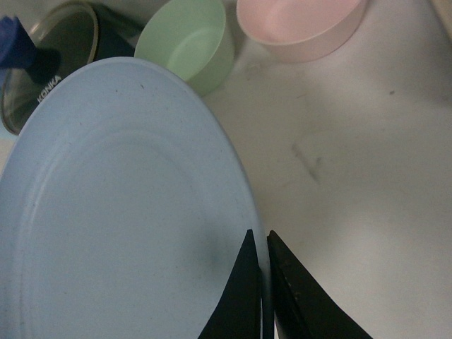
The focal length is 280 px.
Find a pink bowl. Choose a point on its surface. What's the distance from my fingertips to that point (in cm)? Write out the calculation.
Where the fingertips would meet: pixel (248, 236), depth ≈ 10.0 cm
Pink bowl: pixel (300, 24), depth ≈ 28.5 cm
Forward = object depth - fingertip depth = 28.5 - 10.0 = 18.5 cm
Right of the fingertips ≈ 6.8 cm
Down from the fingertips ≈ -17.4 cm
Straight-line distance = sqrt(forward^2 + right^2 + down^2) = sqrt(18.5^2 + 6.8^2 + (-17.4)^2) = 26.3 cm
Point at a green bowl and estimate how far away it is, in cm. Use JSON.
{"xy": [187, 42], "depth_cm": 34.6}
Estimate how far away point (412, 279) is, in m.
0.194
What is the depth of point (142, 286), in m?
0.136
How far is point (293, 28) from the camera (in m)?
0.288
